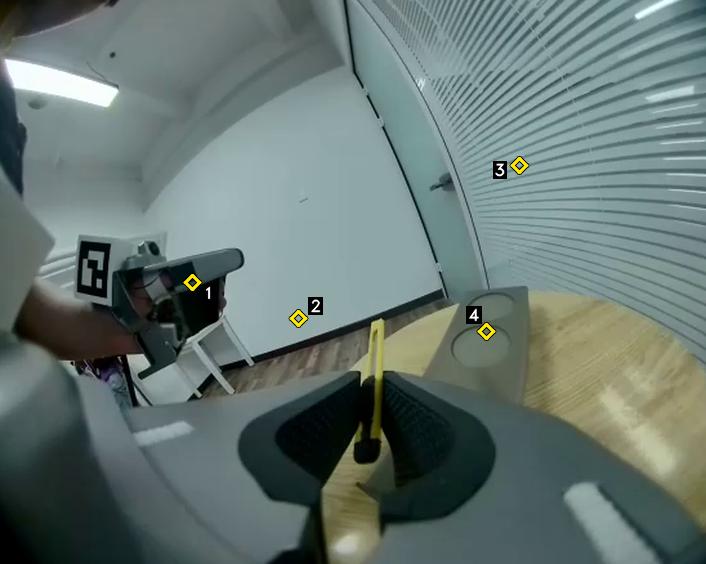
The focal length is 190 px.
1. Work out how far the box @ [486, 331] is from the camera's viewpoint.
roughly 236 mm
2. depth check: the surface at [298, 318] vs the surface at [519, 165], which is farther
the surface at [298, 318]
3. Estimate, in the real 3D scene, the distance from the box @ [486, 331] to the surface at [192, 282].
roughly 370 mm
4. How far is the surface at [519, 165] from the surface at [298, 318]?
roughly 2171 mm
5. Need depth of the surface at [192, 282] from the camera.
roughly 178 mm
